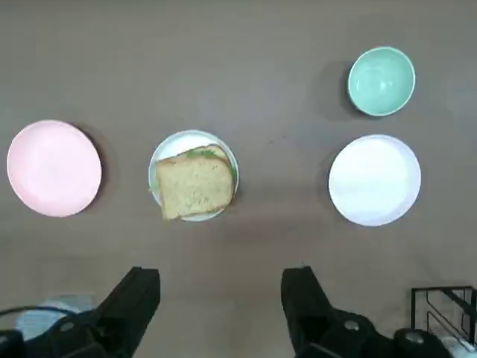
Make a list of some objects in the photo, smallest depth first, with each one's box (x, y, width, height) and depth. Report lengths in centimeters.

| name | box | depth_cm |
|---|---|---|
| mint green bowl | [348, 47, 67, 69] | 56.1 |
| sandwich | [156, 145, 80, 75] | 56.8 |
| white plate | [329, 134, 92, 92] | 59.1 |
| white plate | [148, 130, 91, 92] | 59.3 |
| pink plate | [7, 120, 94, 97] | 61.1 |
| black wire rack | [411, 286, 66, 66] | 63.0 |

